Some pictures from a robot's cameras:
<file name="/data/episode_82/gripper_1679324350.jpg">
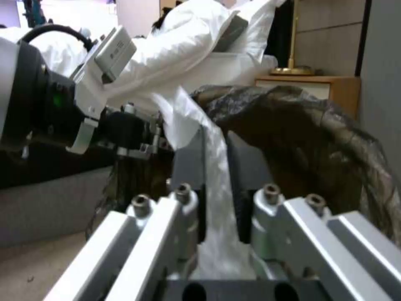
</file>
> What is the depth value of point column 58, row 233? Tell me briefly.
Roughly 28.2 in.
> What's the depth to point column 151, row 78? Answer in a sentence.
It's about 29.5 in away.
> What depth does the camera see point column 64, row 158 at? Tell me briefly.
Depth: 26.5 in.
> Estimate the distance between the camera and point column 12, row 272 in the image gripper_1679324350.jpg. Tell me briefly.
Depth: 23.0 in.
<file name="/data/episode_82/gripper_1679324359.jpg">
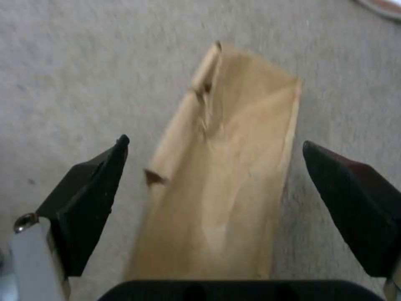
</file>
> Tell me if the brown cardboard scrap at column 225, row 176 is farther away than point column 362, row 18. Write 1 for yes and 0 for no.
0
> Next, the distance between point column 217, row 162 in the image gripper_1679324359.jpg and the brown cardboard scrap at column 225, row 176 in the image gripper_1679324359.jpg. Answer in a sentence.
It's about 0.4 in.
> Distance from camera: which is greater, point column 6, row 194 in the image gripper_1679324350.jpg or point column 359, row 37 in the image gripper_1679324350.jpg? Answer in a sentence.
Point column 359, row 37 in the image gripper_1679324350.jpg lies farther out.
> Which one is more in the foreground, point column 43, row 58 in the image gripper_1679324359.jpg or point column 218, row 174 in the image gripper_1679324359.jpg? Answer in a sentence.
Point column 218, row 174 in the image gripper_1679324359.jpg is closer.
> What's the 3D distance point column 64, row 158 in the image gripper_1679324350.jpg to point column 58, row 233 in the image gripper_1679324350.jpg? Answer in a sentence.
It's about 8.4 in.
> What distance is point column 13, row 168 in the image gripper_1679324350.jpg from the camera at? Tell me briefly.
About 24.2 in from the camera.
